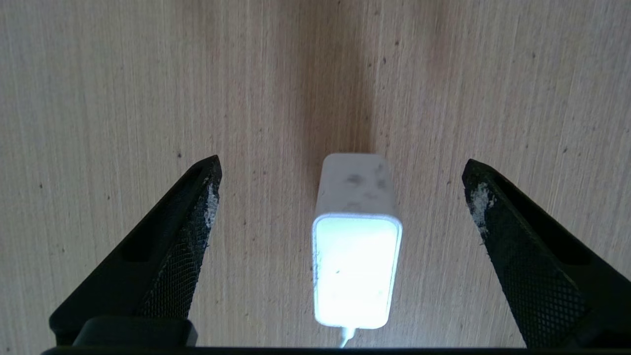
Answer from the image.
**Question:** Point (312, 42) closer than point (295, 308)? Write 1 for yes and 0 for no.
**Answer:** 1

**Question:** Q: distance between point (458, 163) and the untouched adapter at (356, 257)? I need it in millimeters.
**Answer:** My estimate is 83 millimetres.

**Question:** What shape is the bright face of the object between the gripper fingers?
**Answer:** It is a rectangle with rounded corners.

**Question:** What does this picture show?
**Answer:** A white block-shaped object with a thin cord at one end lies on a wood-grain surface between two black gripper fingers.

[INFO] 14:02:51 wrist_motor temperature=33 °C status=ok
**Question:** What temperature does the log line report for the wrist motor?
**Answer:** The log line reports 33 °C.

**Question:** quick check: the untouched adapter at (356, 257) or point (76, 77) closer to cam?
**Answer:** Closer: the untouched adapter at (356, 257)

